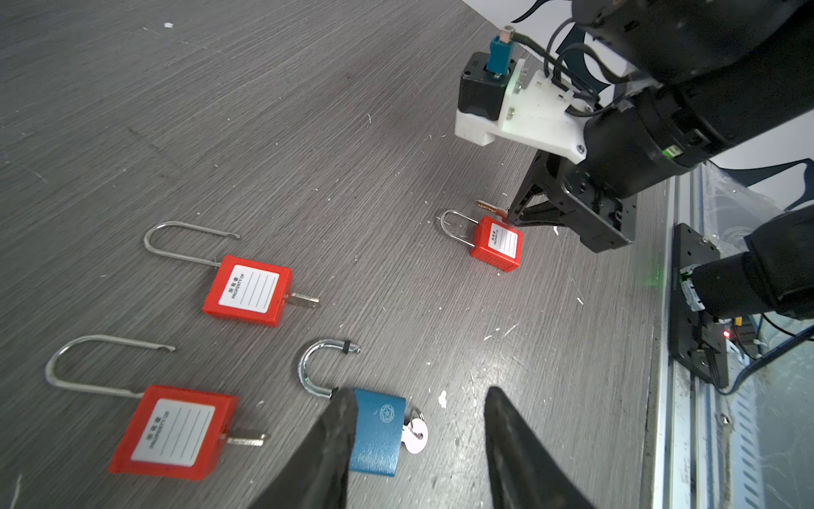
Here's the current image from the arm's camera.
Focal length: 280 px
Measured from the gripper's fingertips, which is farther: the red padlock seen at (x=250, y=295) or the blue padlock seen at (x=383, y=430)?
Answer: The red padlock
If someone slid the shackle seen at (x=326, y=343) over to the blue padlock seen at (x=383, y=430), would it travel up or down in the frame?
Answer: Down
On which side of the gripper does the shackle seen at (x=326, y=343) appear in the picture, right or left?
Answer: Left
